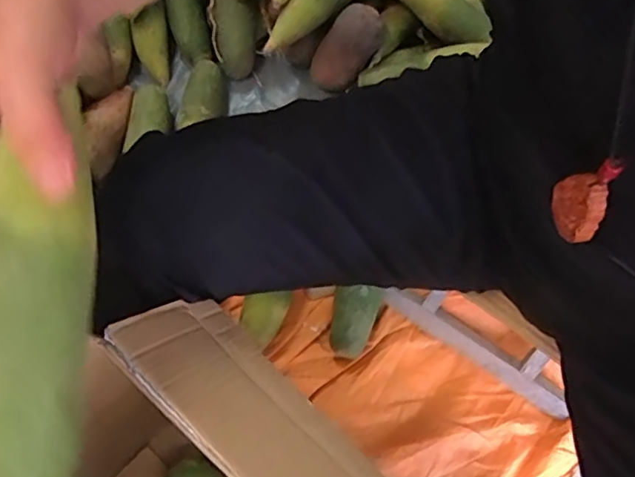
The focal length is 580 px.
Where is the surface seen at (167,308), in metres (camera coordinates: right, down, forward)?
(-0.100, 0.047, 0.385)

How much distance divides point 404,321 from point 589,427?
36.1 centimetres

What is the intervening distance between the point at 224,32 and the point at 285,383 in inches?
24.18

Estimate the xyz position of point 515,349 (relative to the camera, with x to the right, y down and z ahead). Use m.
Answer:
(0.257, 0.144, 0.744)

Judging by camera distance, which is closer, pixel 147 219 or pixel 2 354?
pixel 2 354

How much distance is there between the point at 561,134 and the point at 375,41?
0.57 m

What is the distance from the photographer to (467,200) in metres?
0.44

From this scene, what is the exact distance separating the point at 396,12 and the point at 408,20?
0.084 ft

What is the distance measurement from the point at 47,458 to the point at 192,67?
750mm

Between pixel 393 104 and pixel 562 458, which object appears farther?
pixel 562 458

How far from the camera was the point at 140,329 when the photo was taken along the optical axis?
35.9cm

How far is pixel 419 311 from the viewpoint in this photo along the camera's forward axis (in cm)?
72.7

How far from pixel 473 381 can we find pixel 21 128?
60.3 cm

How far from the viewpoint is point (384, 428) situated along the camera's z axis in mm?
679

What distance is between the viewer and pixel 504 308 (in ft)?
1.79

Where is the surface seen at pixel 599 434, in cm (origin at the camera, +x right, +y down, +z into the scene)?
(18.6, 13.0, 37.9)

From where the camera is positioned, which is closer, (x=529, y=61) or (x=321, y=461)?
(x=529, y=61)

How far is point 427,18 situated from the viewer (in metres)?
0.81

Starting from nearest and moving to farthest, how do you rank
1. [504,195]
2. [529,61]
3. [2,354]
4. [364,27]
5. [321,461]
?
[2,354] < [529,61] < [321,461] < [504,195] < [364,27]

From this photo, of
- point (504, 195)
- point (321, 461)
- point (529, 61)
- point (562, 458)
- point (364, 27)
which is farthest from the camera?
point (364, 27)

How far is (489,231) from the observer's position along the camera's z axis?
0.43 m

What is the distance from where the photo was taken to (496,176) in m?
0.41

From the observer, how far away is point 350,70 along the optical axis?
838mm
